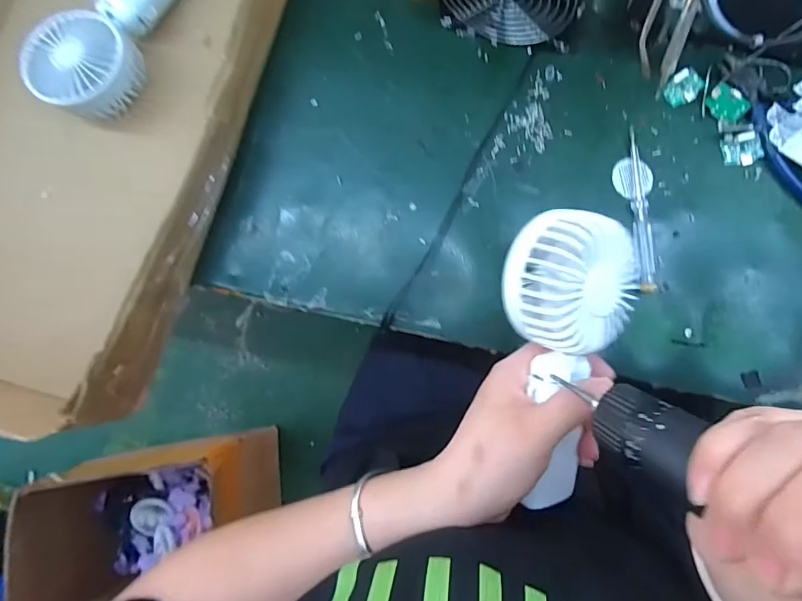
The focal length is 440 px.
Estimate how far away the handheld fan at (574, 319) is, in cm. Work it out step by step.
Opposite edges: (538, 213), (568, 498)
Actual size ≈ 17.8 cm
Size in the image = sqrt((568 - 538)^2 + (498 - 213)^2) = 287 px
Depth = focal length * actual size / size in the image = 440 * 17.8 / 287 = 27.3 cm
